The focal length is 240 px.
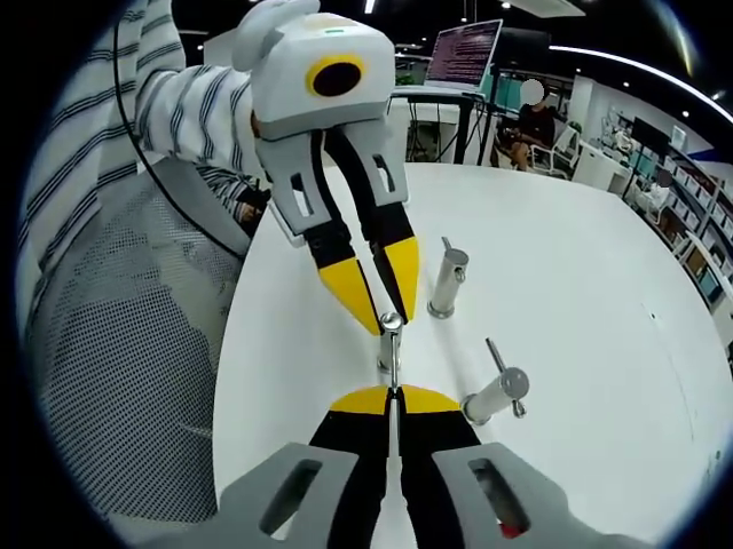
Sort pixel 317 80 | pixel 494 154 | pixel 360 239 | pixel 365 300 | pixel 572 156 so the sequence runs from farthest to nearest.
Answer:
pixel 572 156
pixel 494 154
pixel 360 239
pixel 365 300
pixel 317 80

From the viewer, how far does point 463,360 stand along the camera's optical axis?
7.26 inches

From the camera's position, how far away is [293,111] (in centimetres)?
9.1

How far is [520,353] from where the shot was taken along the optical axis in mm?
185

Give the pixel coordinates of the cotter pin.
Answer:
[392, 358]

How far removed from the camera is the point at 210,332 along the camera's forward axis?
21.2 cm

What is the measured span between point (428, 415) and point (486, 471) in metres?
0.038

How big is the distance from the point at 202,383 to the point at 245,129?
23.4 centimetres

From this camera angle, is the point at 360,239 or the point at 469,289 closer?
the point at 469,289

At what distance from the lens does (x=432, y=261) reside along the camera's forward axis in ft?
0.871

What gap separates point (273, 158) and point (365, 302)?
9.6 centimetres

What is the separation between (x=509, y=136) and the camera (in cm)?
168.7

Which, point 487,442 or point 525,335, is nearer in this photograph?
point 487,442

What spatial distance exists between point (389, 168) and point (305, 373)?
0.159 meters

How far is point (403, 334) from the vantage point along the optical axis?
0.202 meters

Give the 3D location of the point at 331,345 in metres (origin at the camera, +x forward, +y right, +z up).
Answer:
(0.193, -0.042, -0.054)

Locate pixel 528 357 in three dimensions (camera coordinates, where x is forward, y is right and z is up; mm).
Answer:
(183, 132, -69)

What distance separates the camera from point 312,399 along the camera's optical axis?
0.524 feet
